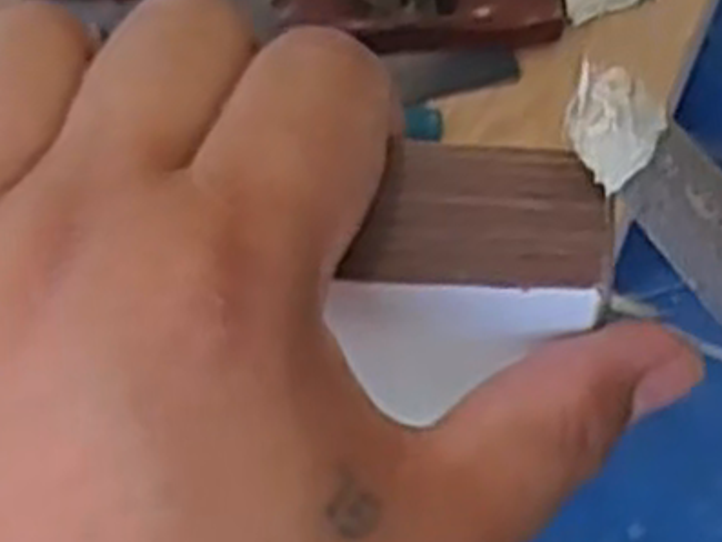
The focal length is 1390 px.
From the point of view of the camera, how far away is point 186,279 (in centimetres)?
18.7

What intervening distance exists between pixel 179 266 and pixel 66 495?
1.35 inches

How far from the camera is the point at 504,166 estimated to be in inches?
8.92

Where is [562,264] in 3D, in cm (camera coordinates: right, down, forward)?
(3.2, -0.1, 22.5)

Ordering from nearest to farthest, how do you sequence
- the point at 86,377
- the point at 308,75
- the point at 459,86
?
1. the point at 86,377
2. the point at 308,75
3. the point at 459,86

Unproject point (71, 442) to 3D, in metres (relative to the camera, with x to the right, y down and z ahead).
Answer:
(-0.039, 0.023, 0.187)

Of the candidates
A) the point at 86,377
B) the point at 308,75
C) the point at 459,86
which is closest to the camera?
the point at 86,377

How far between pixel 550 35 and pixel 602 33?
35mm

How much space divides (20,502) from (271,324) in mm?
42

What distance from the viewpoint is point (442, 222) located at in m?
0.23

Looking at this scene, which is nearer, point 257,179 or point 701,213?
point 257,179

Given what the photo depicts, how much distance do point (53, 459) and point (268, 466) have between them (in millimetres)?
29

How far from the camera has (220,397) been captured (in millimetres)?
189

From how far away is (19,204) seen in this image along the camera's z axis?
198 mm

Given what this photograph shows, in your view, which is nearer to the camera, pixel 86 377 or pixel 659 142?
pixel 86 377

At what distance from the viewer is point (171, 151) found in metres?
0.20

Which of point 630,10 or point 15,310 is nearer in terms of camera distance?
point 15,310

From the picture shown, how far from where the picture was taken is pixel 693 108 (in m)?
1.60

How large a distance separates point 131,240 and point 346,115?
1.49 inches

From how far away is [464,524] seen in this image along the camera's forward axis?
0.705 ft

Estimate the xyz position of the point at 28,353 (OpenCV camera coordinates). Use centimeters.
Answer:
(-4.6, 1.1, 18.9)

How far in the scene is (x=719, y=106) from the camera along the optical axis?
5.298ft

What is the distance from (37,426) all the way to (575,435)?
0.09 meters
